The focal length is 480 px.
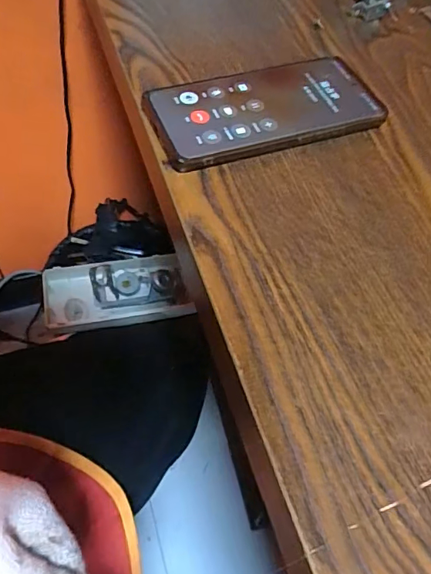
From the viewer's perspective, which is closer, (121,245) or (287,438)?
(287,438)

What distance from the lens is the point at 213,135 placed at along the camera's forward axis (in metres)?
0.298

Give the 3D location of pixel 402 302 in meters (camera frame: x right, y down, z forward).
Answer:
(0.102, 0.008, 0.263)

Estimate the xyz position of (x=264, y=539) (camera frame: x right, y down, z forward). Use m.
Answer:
(0.083, 0.434, 0.848)

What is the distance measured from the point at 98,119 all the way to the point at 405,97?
0.558 m

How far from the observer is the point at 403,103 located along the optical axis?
342 millimetres

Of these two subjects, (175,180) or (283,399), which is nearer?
(283,399)

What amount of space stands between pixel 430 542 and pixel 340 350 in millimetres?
88

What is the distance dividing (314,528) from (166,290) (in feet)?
1.891

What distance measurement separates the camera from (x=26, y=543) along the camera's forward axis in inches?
10.90

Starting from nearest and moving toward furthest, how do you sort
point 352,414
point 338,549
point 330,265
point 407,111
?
point 338,549 < point 352,414 < point 330,265 < point 407,111

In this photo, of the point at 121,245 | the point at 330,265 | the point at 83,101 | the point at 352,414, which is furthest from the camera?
the point at 121,245

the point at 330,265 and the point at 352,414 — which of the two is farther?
the point at 330,265

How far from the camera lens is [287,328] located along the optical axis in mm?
249

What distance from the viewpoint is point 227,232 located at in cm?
27.6

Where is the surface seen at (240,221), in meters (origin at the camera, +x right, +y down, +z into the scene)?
(0.015, -0.039, 0.280)

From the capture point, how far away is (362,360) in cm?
24.3

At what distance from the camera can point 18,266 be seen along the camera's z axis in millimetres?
965

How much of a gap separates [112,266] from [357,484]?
0.601m

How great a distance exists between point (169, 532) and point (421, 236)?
0.730 m

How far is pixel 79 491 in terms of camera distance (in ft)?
1.517

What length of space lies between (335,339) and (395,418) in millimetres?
46

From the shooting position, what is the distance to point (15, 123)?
75.7cm
